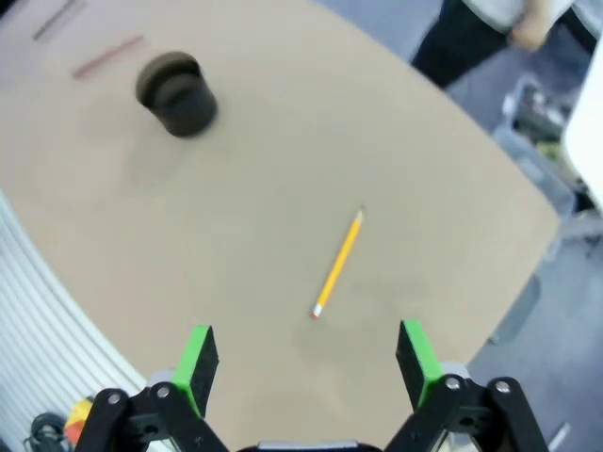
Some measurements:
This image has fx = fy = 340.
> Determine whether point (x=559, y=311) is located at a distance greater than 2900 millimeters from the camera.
no
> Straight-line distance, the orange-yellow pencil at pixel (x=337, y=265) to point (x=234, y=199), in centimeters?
Approximately 15.9 centimeters.
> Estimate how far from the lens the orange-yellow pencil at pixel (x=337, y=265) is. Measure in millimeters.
About 432 millimeters from the camera.
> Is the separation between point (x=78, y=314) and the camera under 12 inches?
no
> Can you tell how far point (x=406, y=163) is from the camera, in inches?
Somewhere near 17.6 inches.
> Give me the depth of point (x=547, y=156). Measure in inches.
49.4 inches.
